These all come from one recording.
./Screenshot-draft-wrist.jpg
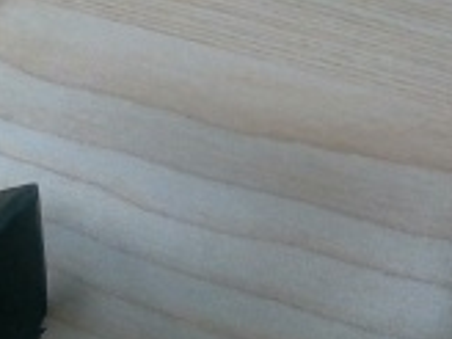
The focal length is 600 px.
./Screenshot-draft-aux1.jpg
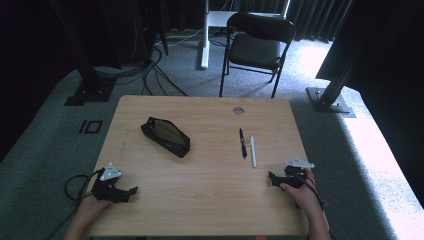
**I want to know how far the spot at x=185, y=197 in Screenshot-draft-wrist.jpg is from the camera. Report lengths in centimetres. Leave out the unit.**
11.2

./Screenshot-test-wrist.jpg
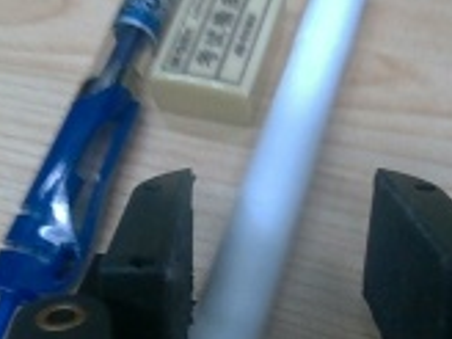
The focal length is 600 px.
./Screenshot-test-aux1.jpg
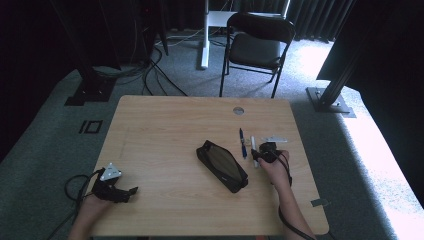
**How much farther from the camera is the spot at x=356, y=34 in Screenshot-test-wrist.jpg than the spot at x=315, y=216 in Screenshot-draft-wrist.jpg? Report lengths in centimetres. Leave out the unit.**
3.4

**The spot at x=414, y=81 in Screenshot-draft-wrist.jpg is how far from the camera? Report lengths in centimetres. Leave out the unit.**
12.6

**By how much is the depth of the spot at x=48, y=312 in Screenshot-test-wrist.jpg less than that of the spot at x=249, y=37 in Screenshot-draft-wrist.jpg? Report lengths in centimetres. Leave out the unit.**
6.4

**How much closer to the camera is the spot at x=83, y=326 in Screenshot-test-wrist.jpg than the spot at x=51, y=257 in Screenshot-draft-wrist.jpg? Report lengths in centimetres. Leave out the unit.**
4.1

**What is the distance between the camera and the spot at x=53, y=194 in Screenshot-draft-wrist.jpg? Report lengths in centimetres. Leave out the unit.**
11.3

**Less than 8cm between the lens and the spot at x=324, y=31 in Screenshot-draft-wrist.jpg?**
No

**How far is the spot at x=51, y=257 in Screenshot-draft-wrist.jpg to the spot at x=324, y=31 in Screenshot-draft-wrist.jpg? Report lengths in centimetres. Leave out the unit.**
7.4

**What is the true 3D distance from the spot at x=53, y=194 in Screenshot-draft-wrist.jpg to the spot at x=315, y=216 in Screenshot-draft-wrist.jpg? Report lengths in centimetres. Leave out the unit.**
4.9

